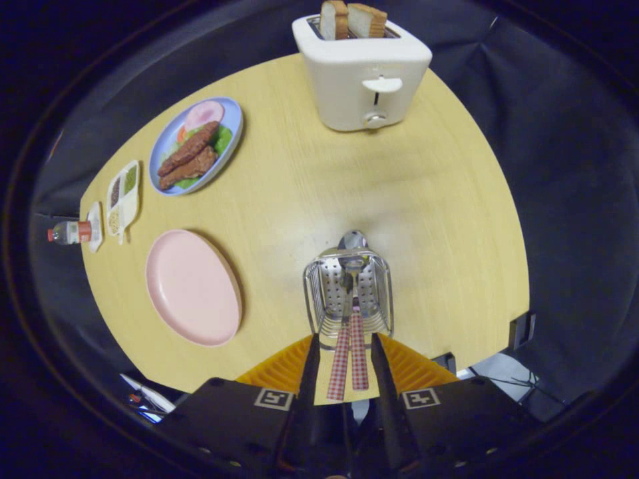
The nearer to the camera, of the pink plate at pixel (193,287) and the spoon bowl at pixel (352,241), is the spoon bowl.
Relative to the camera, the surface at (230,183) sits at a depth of 11.6 inches.
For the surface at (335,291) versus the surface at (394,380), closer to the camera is the surface at (394,380).
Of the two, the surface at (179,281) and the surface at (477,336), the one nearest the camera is the surface at (477,336).
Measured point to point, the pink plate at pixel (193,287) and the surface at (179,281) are 1.4 inches apart.
